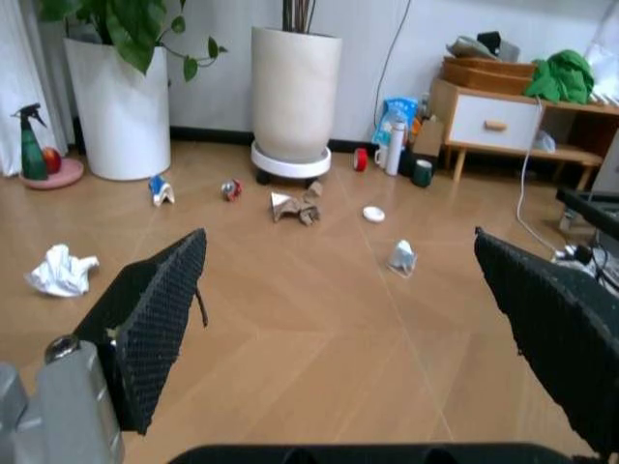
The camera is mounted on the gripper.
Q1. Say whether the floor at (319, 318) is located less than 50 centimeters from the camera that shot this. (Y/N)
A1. N

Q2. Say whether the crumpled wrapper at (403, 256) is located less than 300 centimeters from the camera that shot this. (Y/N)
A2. Y

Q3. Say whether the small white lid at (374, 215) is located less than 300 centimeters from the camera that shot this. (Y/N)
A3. Y

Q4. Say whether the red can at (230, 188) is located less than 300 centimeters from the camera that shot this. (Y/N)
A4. Y

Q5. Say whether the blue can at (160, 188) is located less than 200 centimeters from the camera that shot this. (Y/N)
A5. Y

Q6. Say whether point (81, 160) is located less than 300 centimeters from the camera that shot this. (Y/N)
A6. Y

